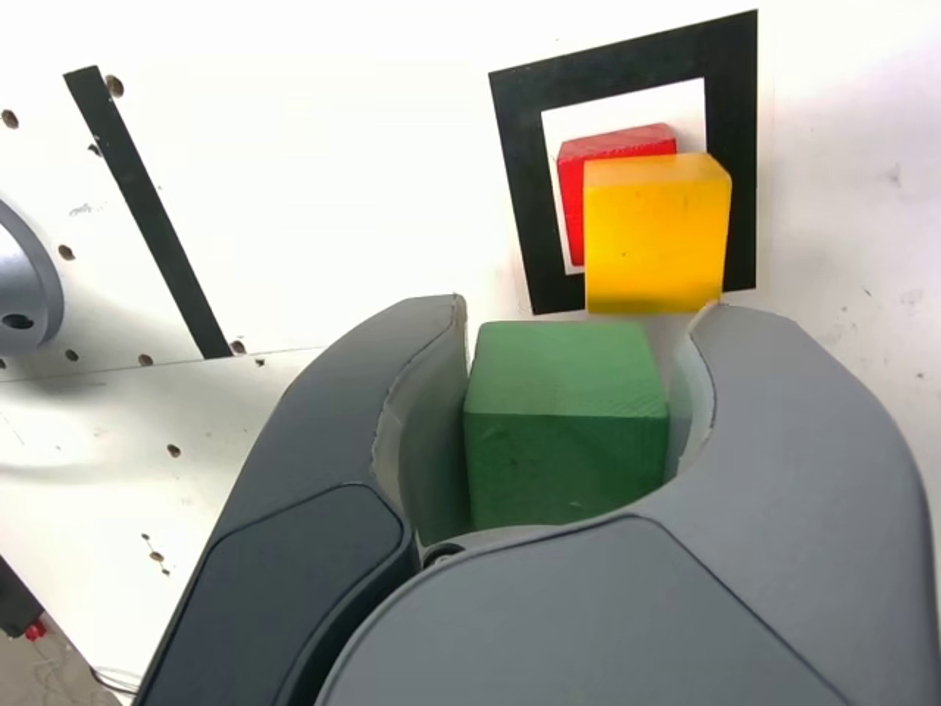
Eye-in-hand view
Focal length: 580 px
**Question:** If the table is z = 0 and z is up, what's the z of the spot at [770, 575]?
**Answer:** 20.5 centimeters

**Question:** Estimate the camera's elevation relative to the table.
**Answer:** 24.7 centimeters

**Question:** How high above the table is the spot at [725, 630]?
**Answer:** 21.1 centimeters

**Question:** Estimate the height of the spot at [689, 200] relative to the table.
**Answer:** 8.2 centimeters

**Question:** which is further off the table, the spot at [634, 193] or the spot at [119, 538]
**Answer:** The spot at [634, 193]

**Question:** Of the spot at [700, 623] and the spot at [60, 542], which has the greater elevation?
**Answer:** The spot at [700, 623]

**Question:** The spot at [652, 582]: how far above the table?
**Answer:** 20.7 centimeters

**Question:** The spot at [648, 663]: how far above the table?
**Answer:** 21.4 centimeters

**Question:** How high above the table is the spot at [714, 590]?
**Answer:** 20.7 centimeters

